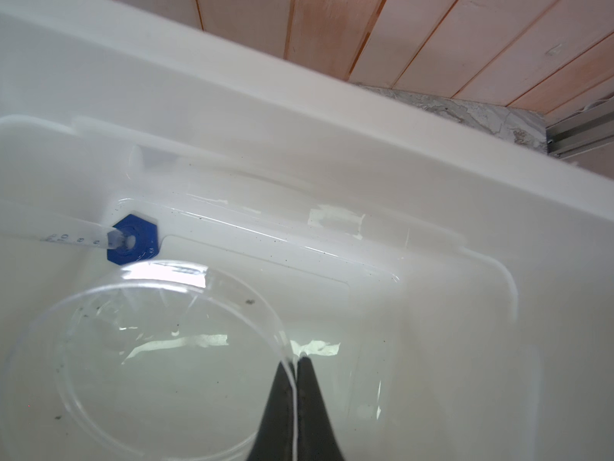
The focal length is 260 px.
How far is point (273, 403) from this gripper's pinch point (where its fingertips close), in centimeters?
2.4

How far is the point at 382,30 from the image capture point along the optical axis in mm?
213

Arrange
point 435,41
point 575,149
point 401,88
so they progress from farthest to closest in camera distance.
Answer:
point 575,149 → point 401,88 → point 435,41

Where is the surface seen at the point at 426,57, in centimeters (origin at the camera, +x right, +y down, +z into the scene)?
(10.9, -14.9, 23.9)

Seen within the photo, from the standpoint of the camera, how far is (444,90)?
278mm

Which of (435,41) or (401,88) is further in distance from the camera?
(401,88)

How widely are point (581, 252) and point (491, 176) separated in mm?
70

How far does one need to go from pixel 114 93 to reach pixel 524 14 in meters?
0.28

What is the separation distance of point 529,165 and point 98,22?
0.13m

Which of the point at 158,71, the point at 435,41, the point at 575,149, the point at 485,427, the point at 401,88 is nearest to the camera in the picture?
the point at 158,71

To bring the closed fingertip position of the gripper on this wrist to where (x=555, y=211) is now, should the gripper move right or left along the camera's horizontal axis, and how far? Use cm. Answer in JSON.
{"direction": "right", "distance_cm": 9.7}

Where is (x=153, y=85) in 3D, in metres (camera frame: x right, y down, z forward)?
(-0.049, -0.044, 0.079)

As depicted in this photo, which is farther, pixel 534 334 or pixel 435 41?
pixel 435 41

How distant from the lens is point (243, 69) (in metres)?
0.07

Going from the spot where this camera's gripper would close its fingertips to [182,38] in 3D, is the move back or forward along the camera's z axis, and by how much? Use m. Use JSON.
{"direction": "back", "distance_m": 0.029}

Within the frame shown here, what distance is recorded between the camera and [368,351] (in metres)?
0.24

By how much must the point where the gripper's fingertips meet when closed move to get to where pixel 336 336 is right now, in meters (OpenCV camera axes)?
(0.032, 0.041, 0.142)

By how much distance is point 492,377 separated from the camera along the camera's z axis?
157 mm

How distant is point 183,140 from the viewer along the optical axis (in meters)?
0.11

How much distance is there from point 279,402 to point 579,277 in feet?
0.48

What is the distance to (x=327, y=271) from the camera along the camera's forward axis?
23.9 cm

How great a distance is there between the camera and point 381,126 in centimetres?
7.8

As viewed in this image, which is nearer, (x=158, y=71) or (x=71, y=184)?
(x=158, y=71)

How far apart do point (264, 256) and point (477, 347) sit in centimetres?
16.5

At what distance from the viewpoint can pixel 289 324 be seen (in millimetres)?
229

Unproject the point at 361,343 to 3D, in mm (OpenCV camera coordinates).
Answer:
(49, 97, 240)

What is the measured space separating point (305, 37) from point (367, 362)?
274 millimetres
